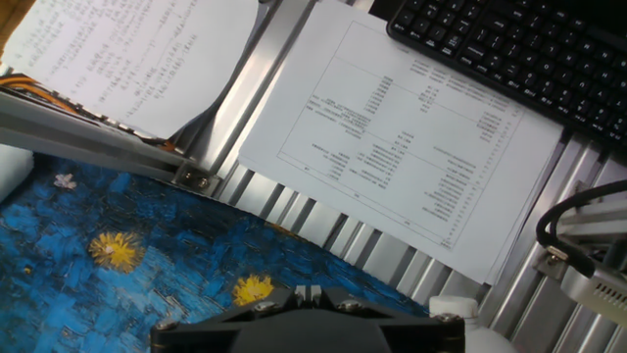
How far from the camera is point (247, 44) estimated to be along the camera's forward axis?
1.739ft

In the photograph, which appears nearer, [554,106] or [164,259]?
[554,106]

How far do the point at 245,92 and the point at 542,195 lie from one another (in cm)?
34.2

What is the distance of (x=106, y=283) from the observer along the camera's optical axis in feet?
1.675

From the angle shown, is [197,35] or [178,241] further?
[197,35]

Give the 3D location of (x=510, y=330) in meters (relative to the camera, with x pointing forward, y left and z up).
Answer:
(0.440, -0.192, -0.157)

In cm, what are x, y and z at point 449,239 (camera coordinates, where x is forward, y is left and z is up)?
(45.8, -13.7, -7.0)

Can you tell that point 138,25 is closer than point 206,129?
No

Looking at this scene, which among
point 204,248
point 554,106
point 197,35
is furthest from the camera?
point 197,35

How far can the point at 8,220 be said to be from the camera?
543 millimetres

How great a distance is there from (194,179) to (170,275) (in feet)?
0.363

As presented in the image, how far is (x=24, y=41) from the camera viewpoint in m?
0.577

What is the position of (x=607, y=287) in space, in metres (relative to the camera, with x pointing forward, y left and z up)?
(0.262, -0.172, -0.068)

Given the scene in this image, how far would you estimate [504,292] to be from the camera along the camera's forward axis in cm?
44.5

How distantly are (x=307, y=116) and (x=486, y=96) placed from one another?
0.640ft

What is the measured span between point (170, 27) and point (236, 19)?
0.085 meters

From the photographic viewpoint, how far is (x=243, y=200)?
0.503 meters

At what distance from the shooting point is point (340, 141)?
19.40 inches

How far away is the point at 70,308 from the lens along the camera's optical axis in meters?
0.513

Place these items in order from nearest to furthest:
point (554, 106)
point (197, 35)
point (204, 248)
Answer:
point (554, 106), point (204, 248), point (197, 35)

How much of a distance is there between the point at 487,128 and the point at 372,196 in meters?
0.140

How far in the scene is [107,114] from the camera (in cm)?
53.6

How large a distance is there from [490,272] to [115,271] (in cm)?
41.1
